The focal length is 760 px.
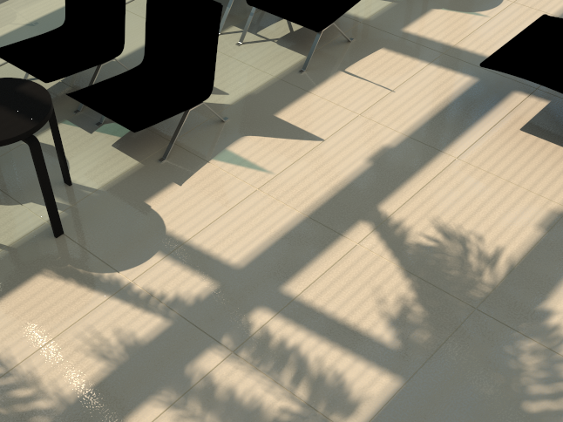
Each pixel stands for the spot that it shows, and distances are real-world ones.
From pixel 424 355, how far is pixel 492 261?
876 mm

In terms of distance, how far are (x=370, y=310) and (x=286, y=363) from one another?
2.01 ft

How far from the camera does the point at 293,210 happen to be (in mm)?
4960

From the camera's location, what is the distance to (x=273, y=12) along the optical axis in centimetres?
630

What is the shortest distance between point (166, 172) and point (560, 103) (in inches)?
117

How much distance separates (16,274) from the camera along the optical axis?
4.50 m

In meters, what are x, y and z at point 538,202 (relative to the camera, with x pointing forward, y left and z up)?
(5.04, -1.64, 0.04)

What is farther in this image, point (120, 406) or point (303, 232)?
point (303, 232)

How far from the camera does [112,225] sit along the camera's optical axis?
15.9 ft

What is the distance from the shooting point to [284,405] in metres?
3.80

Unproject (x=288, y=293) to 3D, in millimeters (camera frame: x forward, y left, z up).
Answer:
(4400, -38, -479)

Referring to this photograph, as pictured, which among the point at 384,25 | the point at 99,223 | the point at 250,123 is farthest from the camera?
the point at 384,25

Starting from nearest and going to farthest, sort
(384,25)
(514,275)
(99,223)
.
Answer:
(514,275) < (99,223) < (384,25)

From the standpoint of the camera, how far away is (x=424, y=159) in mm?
5381

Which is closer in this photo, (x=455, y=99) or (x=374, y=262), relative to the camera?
(x=374, y=262)

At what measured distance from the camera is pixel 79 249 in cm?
466

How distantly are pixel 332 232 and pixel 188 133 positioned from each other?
1449 millimetres

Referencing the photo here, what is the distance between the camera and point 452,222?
4879 millimetres

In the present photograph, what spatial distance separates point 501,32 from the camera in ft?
22.0

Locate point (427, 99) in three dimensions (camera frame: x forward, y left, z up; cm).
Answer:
(594, -109, 82)

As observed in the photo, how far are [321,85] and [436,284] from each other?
2.23 metres

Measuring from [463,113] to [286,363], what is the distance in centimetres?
268

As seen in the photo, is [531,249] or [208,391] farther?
[531,249]
